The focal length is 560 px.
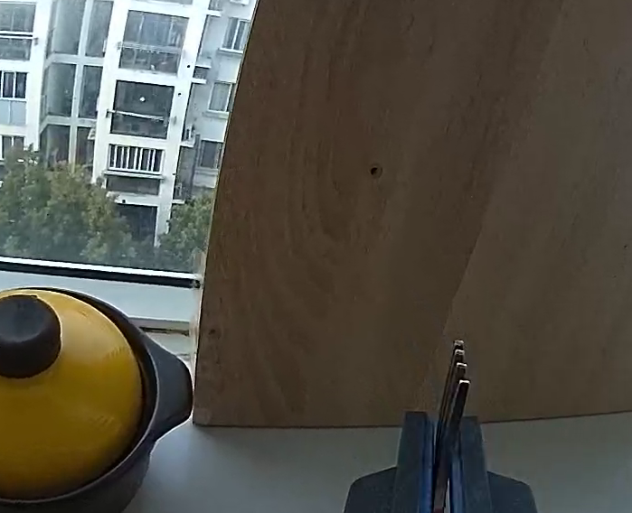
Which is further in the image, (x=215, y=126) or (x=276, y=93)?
(x=215, y=126)

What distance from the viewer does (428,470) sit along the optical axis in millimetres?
97

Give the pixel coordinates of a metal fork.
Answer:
[456,379]

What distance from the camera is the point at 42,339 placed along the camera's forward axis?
0.879 feet

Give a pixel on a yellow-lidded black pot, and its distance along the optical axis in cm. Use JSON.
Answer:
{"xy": [29, 406], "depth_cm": 25.7}

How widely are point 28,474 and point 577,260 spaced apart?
393 millimetres

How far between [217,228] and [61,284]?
0.209 metres

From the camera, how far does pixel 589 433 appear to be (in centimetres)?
46.9

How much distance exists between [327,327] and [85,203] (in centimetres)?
23.3

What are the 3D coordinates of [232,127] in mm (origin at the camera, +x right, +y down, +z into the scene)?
(-47, -70, 298)

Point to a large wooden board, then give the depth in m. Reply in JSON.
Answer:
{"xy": [490, 172], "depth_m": 0.340}

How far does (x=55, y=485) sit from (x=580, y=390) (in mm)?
442

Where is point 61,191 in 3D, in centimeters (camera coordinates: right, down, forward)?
(-21.4, -5.5, 43.0)

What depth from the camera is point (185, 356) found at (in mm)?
444

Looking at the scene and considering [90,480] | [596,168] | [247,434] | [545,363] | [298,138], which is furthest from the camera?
[545,363]

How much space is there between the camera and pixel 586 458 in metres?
0.441

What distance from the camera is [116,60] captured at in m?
0.380

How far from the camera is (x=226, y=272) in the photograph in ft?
1.110

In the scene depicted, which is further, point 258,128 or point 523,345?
point 523,345

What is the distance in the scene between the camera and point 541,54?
1.003 ft
